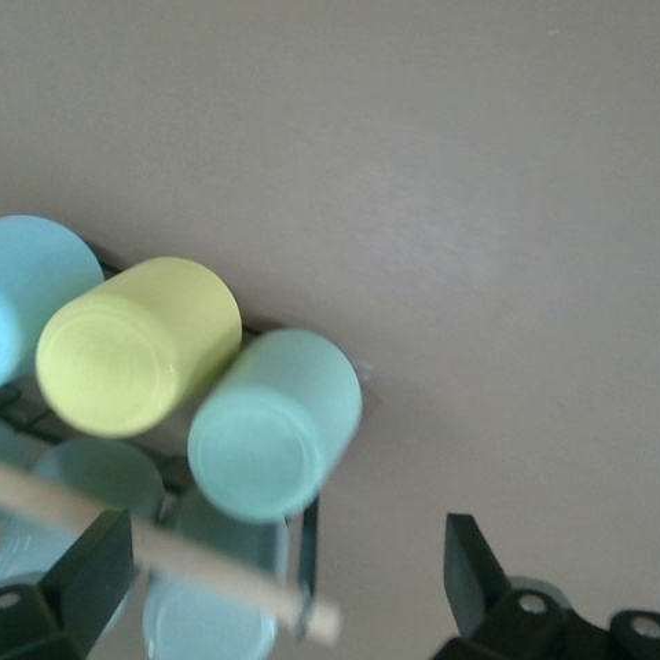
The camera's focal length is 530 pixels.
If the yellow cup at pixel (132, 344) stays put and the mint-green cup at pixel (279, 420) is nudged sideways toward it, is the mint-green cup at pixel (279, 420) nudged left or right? left
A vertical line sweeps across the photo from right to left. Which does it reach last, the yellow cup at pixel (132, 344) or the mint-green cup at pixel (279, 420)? the yellow cup
